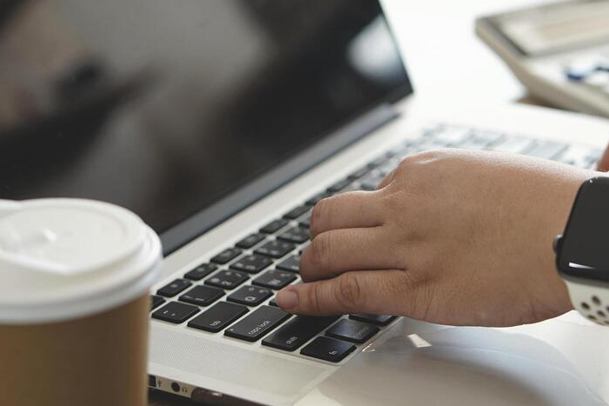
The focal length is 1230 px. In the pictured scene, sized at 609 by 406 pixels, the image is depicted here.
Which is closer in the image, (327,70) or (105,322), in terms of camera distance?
(105,322)

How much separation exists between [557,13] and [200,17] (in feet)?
1.27

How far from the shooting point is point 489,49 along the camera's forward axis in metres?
1.04

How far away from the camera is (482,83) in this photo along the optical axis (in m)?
1.02

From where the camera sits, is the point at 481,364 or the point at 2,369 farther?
the point at 481,364

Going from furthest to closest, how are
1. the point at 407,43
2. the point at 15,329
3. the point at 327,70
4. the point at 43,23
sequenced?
the point at 407,43, the point at 327,70, the point at 43,23, the point at 15,329

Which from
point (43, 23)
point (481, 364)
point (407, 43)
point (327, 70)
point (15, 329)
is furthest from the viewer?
point (407, 43)

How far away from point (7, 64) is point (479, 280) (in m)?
0.28

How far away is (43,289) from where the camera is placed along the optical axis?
1.48 ft

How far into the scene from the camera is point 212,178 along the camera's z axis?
766 mm

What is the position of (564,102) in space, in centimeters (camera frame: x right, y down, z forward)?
(20, -8, 94)

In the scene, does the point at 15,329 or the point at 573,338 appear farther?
the point at 573,338

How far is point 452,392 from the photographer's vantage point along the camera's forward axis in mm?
563

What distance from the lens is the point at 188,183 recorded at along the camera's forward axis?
750 millimetres

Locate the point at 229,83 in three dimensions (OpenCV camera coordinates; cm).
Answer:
(-5, -8, 80)

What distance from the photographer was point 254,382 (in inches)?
23.0

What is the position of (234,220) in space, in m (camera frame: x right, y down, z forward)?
(-0.04, 0.01, 0.76)

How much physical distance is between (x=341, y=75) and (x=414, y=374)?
0.35m

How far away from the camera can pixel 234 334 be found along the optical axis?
2.04 ft

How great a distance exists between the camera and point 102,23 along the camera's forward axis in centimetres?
73

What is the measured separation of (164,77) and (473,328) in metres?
0.26

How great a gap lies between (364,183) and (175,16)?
161 mm

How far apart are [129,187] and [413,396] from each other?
0.79ft
